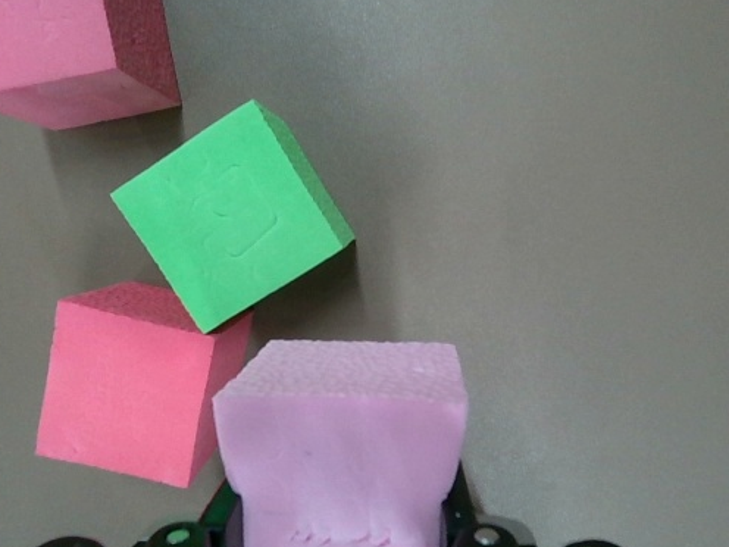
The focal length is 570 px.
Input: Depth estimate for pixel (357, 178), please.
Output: 25.9cm
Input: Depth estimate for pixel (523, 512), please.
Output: 27.4cm
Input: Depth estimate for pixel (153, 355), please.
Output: 21.1cm
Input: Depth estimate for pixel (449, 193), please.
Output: 25.8cm
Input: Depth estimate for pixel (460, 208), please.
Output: 25.9cm
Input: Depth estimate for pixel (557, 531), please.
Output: 27.4cm
